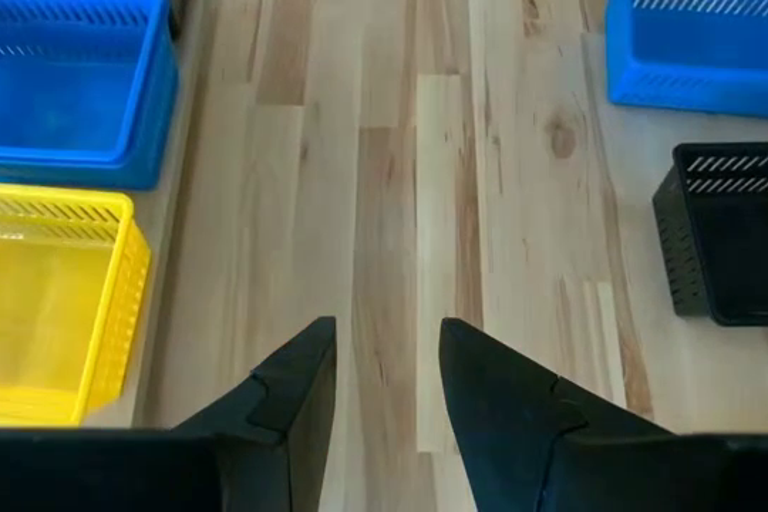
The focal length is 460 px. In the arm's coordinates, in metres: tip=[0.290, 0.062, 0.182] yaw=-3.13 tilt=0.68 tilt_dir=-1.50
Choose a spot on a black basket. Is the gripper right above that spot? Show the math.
Black basket: pixel (728, 201)
Spot straight below the gripper: (386, 390)
Error right in the image ~ 0.250 m
Error up in the image ~ 0.128 m
Image right, in the arm's axes = (cos(yaw), sin(yaw)) = (cos(-3.13), sin(-3.13)) = (-1.000, -0.012)
Image up, in the arm's axes = (-sin(yaw), cos(yaw)) = (0.012, -1.000)
Move = error right * image right + error up * image up = 0.250 * (-1.000, -0.012) + 0.128 * (0.012, -1.000) = (-0.248, -0.131) m
Target = tip + move = (0.290, 0.062) + (-0.248, -0.131) = (0.042, -0.069) m
Length of the move = sqrt((-0.248)**2 + (-0.131)**2) = 0.280 m
Lined up (within 0.02 m)? 0.280 >= 0.02, so no
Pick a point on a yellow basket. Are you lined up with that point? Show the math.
Yellow basket: pixel (24, 256)
Spot straight below the gripper: (386, 390)
Error right in the image ~ -0.229 m
Error up in the image ~ 0.080 m
Image right, in the arm's axes = (cos(yaw), sin(yaw)) = (cos(-3.13), sin(-3.13)) = (-1.000, -0.012)
Image up, in the arm's axes = (-sin(yaw), cos(yaw)) = (0.012, -1.000)
Move = error right * image right + error up * image up = -0.229 * (-1.000, -0.012) + 0.080 * (0.012, -1.000) = (0.230, -0.077) m
Target = tip + move = (0.290, 0.062) + (0.230, -0.077) = (0.520, -0.015) m
Length of the move = sqrt(0.230**2 + (-0.077)**2) = 0.243 m
Lined up (within 0.02 m)? 0.243 >= 0.02, so no
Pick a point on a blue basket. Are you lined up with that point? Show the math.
Blue basket: pixel (707, 56)
Spot straight below the gripper: (386, 390)
Error right in the image ~ 0.262 m
Error up in the image ~ 0.254 m
Image right, in the arm's axes = (cos(yaw), sin(yaw)) = (cos(-3.13), sin(-3.13)) = (-1.000, -0.012)
Image up, in the arm's axes = (-sin(yaw), cos(yaw)) = (0.012, -1.000)
Move = error right * image right + error up * image up = 0.262 * (-1.000, -0.012) + 0.254 * (0.012, -1.000) = (-0.259, -0.257) m
Target = tip + move = (0.290, 0.062) + (-0.259, -0.257) = (0.031, -0.195) m
Length of the move = sqrt((-0.259)**2 + (-0.257)**2) = 0.365 m
Lined up (within 0.02 m)? 0.365 >= 0.02, so no
